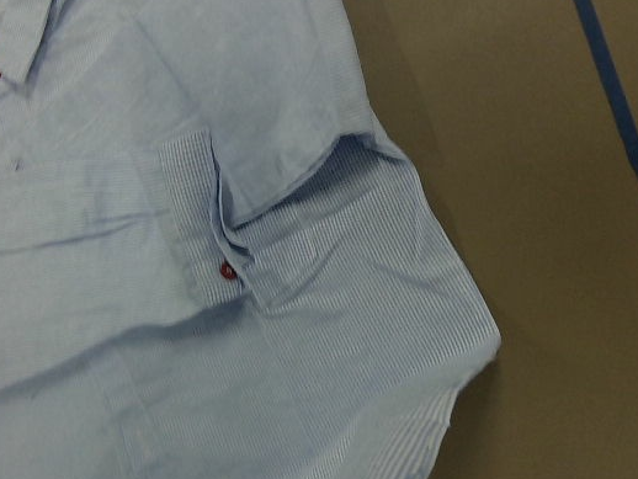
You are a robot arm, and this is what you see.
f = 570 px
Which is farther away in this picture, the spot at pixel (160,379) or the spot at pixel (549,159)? That's the spot at pixel (160,379).
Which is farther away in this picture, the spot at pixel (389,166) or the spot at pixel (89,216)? That's the spot at pixel (89,216).
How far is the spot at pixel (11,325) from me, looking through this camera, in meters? 0.455 m or so.
